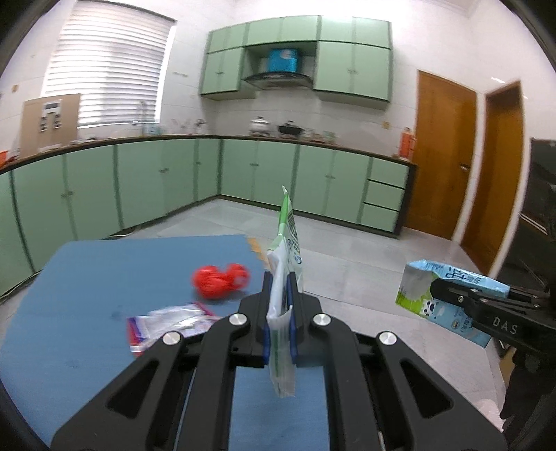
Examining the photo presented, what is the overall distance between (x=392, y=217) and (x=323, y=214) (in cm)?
72.2

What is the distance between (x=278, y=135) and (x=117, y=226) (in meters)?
2.13

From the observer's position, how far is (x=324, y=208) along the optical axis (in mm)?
2158

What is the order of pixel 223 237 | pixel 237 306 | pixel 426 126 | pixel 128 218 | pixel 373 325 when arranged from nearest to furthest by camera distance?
pixel 237 306
pixel 223 237
pixel 373 325
pixel 128 218
pixel 426 126

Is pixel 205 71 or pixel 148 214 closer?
pixel 148 214

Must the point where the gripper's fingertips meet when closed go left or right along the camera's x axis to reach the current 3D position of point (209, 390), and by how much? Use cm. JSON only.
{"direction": "left", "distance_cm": 2.0}

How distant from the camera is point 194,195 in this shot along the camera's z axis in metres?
2.15

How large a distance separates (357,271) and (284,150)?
1.41m

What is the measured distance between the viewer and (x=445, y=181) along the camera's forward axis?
2.01m

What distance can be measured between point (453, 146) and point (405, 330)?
2.34m

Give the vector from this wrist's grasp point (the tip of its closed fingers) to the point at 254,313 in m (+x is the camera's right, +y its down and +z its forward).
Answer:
(-0.011, 0.003, -0.042)

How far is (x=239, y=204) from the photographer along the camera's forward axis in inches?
97.53

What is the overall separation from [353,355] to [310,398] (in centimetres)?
18.5

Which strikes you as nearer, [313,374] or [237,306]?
[313,374]

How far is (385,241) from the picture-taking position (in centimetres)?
190.5

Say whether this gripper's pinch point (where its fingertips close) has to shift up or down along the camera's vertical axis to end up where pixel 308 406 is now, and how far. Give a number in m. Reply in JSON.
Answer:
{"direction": "down", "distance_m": 0.157}

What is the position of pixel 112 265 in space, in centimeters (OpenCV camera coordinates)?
(-34.9, 7.9, 33.9)

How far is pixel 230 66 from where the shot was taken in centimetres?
206.6

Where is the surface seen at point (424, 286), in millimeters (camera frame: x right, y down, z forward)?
(133, 54, 159)

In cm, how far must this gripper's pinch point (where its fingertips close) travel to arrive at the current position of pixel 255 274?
26.2

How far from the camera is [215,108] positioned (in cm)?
273.8

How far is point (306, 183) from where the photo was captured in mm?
2142

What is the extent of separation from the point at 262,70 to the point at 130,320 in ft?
10.29

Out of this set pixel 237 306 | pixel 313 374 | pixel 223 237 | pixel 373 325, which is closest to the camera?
pixel 313 374

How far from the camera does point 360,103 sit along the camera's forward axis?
2.01m

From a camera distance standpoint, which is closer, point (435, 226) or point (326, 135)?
point (326, 135)

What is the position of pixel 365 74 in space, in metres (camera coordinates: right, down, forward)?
(0.861, -1.546, 1.611)
